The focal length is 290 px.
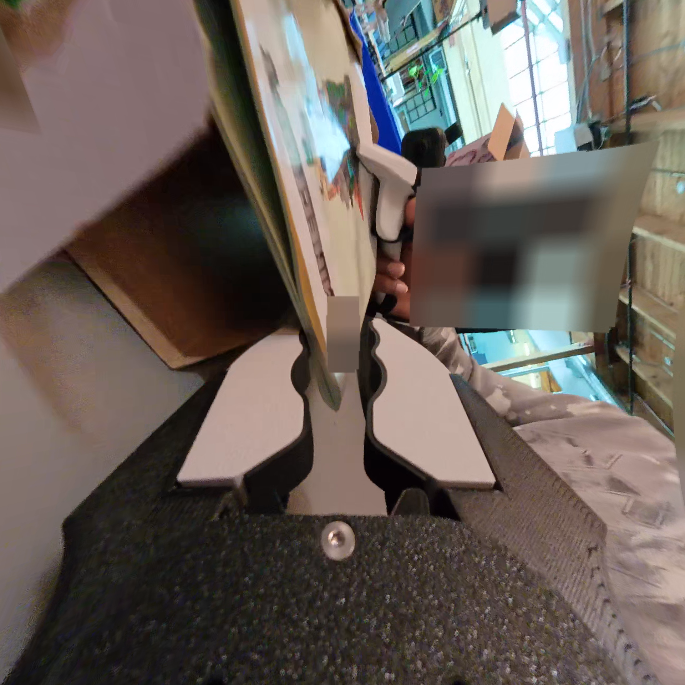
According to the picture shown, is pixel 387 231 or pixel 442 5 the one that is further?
pixel 442 5

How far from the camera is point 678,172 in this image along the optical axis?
328.0 cm

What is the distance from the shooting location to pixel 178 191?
0.14 m

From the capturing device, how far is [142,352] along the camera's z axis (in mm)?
102

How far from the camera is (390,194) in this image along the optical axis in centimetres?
22.3

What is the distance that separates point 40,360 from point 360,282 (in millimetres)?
144

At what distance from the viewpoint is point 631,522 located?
0.875 ft

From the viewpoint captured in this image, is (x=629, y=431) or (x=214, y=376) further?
(x=629, y=431)

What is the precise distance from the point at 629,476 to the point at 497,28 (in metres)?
3.31

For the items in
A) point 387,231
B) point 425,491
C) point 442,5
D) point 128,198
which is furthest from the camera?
point 442,5

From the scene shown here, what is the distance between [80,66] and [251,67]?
4.1 cm

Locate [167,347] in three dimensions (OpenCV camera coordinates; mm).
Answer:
(-67, 2, 110)

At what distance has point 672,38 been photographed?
292.8 centimetres

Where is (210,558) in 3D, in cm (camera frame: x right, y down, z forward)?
(-2.1, 3.5, 4.7)

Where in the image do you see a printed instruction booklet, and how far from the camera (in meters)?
(297, 148), 0.101 meters

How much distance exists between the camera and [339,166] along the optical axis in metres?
0.16

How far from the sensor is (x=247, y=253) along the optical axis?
0.17 m

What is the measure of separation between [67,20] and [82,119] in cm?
1.4
